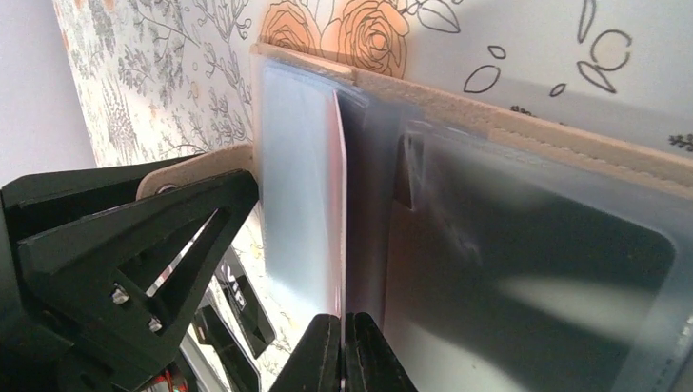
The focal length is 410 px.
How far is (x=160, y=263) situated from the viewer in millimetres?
170

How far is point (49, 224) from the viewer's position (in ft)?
0.457

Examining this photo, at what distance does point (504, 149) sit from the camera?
79 mm

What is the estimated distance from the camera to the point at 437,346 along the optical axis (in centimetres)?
10.6

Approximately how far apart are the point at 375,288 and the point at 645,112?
0.252 feet

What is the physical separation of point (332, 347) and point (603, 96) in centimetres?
6.4

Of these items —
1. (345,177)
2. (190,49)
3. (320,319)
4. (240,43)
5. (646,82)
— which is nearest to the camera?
(646,82)

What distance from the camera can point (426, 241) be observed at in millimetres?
99

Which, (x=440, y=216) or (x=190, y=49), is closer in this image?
(x=440, y=216)

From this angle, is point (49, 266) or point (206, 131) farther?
point (206, 131)

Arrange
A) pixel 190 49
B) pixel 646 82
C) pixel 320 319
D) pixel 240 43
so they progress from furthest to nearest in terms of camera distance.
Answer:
pixel 190 49 > pixel 240 43 > pixel 320 319 > pixel 646 82

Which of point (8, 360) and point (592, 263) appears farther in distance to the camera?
point (8, 360)

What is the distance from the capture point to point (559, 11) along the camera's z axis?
0.068m

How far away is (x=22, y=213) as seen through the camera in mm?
133

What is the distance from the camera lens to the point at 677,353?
0.203 ft

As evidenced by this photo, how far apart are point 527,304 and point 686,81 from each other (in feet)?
0.151

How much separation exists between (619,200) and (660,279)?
1.3cm

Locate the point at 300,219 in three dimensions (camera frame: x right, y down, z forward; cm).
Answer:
(-1.6, 0.8, 14.3)

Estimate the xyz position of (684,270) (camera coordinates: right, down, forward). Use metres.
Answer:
(0.049, 0.011, 0.060)

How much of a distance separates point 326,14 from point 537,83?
65 millimetres

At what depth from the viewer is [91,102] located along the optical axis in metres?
0.508

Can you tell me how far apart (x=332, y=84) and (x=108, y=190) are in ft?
0.302

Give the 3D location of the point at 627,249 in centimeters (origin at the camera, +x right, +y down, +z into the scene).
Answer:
(4.4, 0.8, 6.5)
